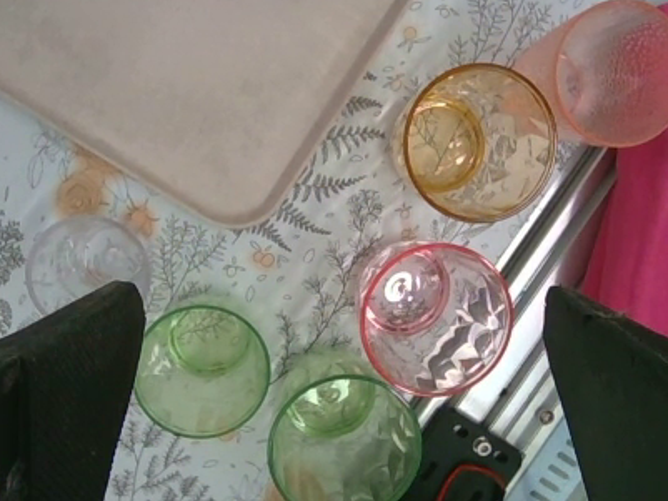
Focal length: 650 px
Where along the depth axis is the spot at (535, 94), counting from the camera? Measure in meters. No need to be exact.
The depth is 0.34 meters.
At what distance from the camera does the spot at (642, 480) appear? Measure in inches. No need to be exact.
It's 4 inches away.
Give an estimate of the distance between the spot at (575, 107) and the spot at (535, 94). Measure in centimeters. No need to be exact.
They're about 8 centimeters apart.
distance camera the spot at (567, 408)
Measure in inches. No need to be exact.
That's 5 inches.
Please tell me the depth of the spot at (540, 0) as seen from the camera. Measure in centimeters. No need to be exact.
The spot at (540, 0) sits about 42 centimeters away.
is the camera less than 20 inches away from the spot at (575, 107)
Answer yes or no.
yes
